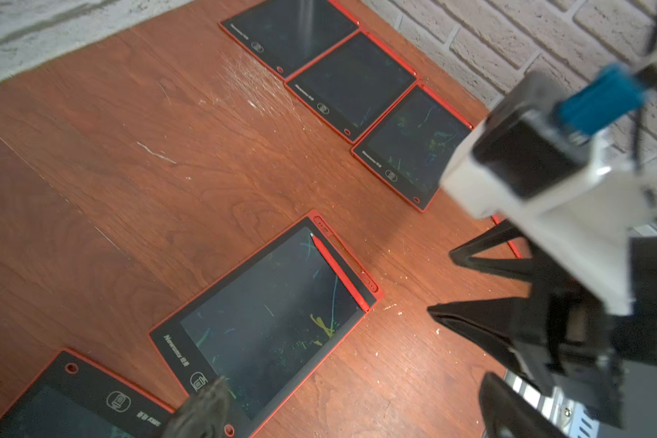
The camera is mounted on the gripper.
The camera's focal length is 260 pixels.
How wide is the writing tablet @ (x=263, y=325) from the gripper's point of view?
Answer:
14.2 centimetres.
For this image, determine the depth of the stylus.
Answer:
32.7 centimetres.
What's the camera depth reading for the writing tablet @ (x=263, y=325)?
Answer:
28.7 centimetres.
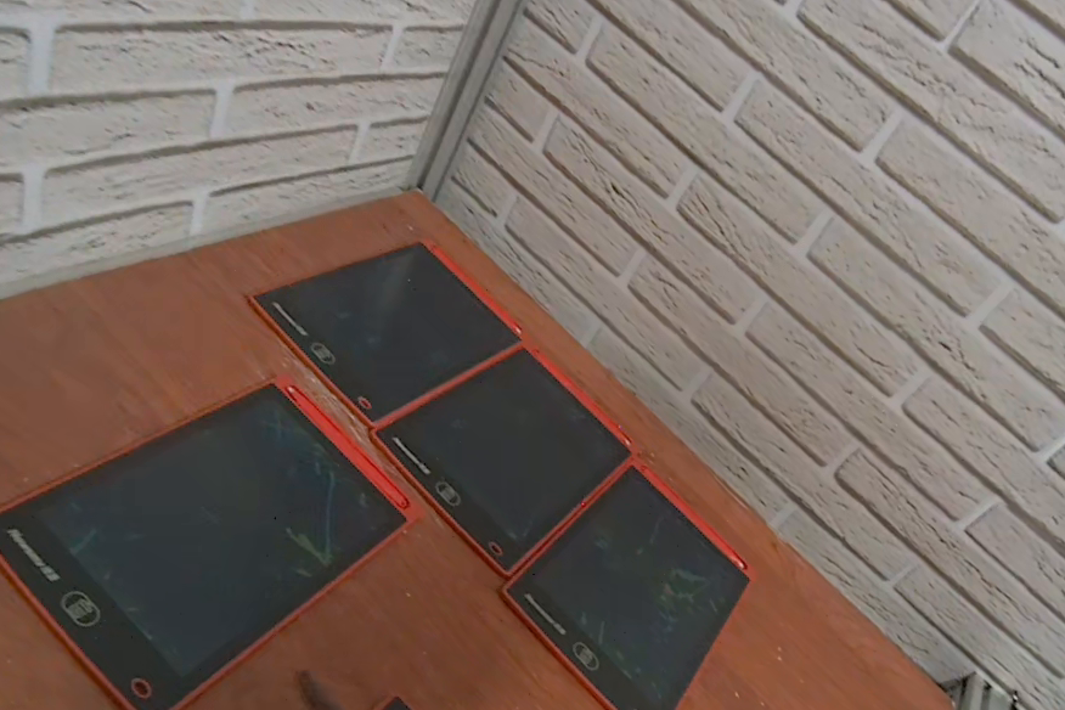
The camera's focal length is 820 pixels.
For this image, determine the depth of the writing tablet @ (x=195, y=539).
Answer:
48.2 centimetres.
